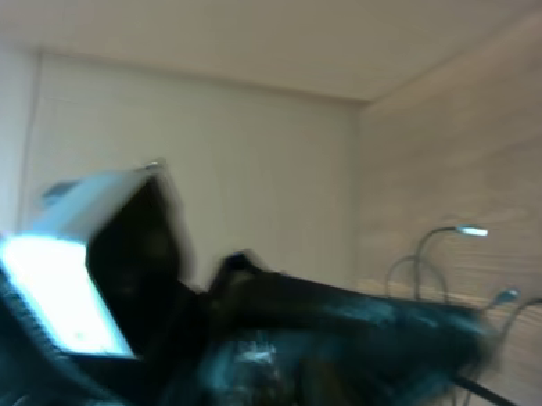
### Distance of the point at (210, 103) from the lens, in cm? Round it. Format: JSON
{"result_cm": 95}

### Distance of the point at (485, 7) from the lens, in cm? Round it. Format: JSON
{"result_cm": 57}

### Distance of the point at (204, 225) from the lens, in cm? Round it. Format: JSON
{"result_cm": 92}

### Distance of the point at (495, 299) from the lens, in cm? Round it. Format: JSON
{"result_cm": 58}

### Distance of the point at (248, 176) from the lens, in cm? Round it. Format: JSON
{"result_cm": 96}

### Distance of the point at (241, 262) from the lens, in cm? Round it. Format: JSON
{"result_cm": 20}

